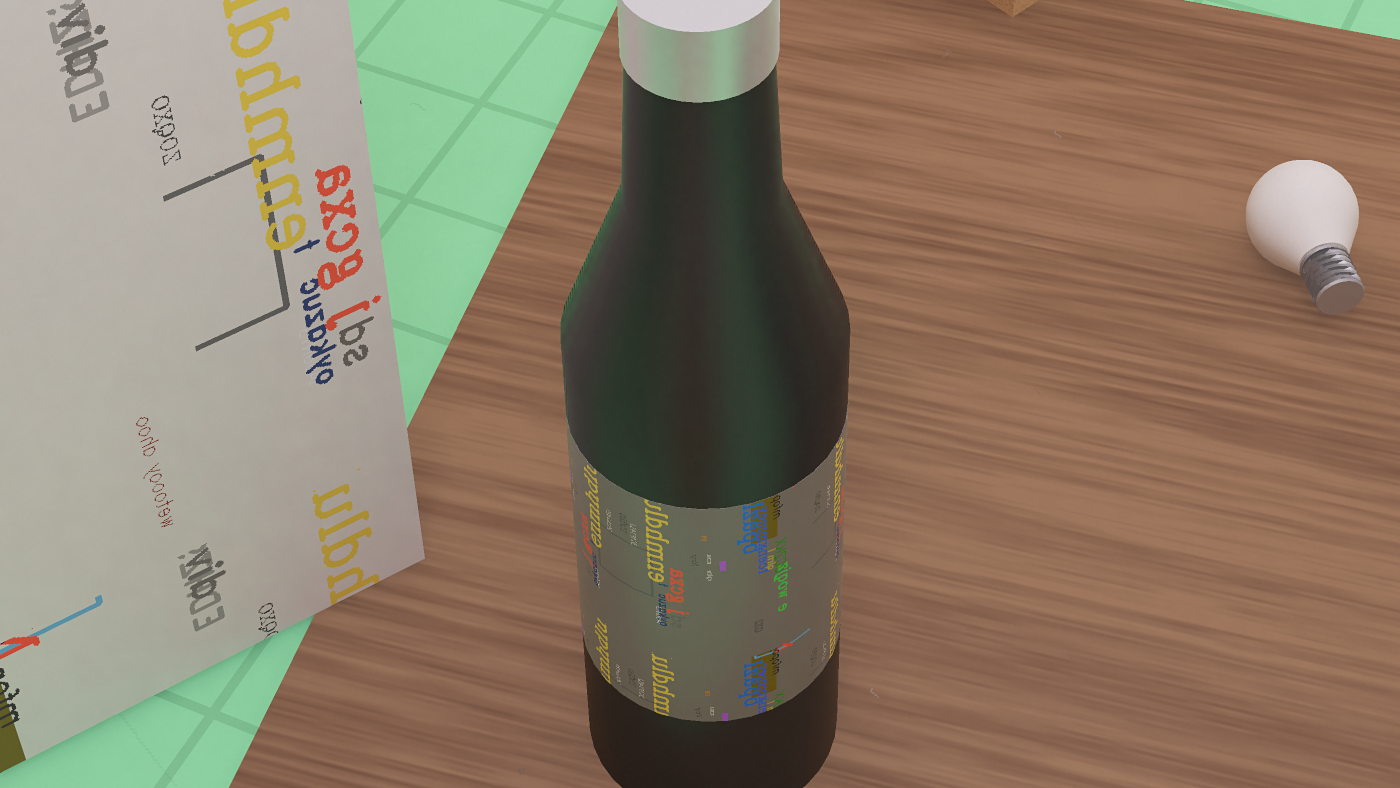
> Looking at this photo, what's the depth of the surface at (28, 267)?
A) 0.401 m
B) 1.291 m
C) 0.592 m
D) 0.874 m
C
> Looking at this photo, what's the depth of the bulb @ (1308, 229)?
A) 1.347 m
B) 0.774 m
B
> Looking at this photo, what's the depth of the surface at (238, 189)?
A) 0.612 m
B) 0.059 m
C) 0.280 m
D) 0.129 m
A
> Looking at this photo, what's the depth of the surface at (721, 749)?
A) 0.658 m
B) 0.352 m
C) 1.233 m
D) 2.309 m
A
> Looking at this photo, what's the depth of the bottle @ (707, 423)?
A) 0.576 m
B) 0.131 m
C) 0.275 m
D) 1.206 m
A
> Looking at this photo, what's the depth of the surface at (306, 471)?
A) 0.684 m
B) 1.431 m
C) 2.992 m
A
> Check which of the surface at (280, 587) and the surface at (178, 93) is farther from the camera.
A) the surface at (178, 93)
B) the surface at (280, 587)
B
